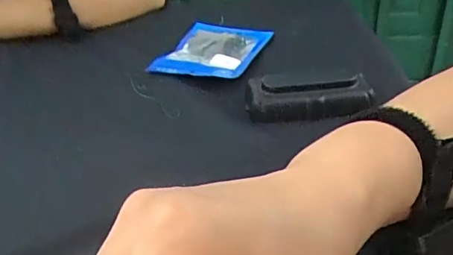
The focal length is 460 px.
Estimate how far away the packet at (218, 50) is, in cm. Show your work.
Edges: (146, 71), (273, 32)
Real span: about 14.8 cm
Span in pixels = sqrt((273 - 146)^2 + (71 - 32)^2) = 133 px
Depth = focal length * real span / span in pixels = 460 * 14.8 / 133 = 51.2 cm
